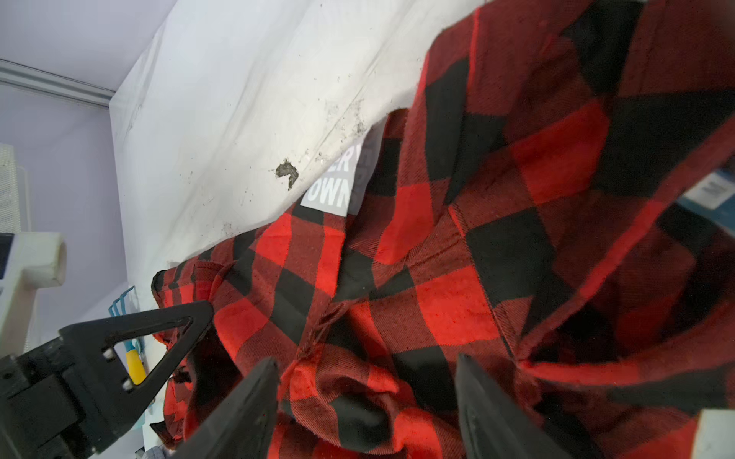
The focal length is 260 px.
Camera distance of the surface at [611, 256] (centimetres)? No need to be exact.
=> 10 cm
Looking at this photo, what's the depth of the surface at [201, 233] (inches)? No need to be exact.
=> 14 in
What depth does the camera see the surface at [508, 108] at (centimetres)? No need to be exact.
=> 10 cm
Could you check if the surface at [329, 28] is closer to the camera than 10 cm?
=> no
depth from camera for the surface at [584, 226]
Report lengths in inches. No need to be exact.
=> 5 in
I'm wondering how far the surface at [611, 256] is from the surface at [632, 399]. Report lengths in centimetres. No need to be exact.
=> 7 cm
